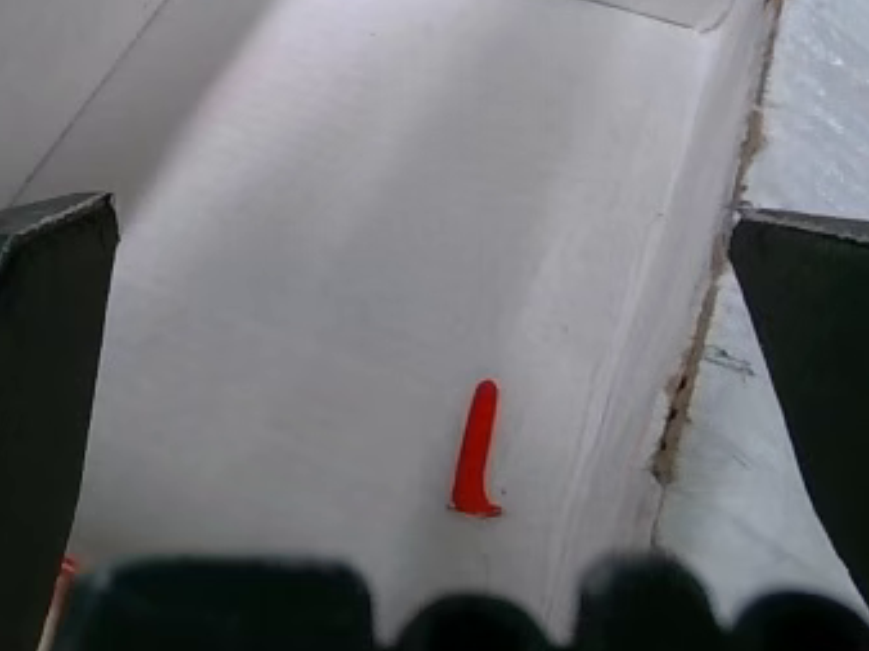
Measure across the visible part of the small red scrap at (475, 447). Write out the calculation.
Physical span: about 2.6 cm
Opposite edges: (475, 389), (475, 515)
Span in the image = 515 - 389 = 126 px
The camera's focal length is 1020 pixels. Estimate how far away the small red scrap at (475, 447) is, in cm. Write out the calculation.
Distance = focal length * physical span / span in the image = 1020 * 2.6 / 126 = 21.0 cm
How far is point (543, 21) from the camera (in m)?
0.28
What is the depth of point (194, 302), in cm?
22.4
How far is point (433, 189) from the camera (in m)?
0.24
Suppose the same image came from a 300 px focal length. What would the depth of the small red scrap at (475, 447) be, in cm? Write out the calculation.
Distance = focal length * physical span / span in the image = 300 * 2.6 / 126 = 6.2 cm
